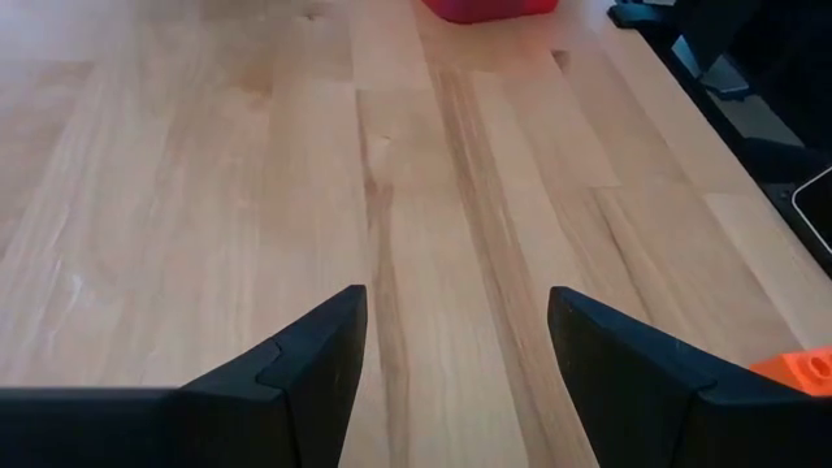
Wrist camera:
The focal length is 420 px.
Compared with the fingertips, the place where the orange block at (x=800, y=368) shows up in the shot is lower.
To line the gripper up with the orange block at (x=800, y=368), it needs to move 134 millimetres right.
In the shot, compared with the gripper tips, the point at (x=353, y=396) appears lower.
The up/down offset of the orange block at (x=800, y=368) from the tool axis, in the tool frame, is 45 millimetres down.
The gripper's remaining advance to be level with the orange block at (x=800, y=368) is 35 millimetres.
